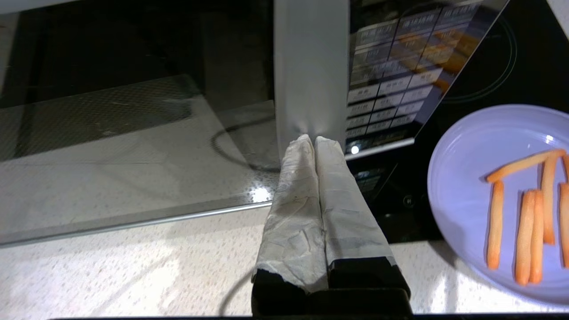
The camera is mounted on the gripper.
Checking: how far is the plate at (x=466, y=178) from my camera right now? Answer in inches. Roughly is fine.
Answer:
That's 12 inches.
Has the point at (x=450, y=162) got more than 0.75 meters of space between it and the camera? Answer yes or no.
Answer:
no
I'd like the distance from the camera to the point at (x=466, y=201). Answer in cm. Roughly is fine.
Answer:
The depth is 30 centimeters.
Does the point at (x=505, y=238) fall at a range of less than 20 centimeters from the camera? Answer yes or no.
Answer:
no
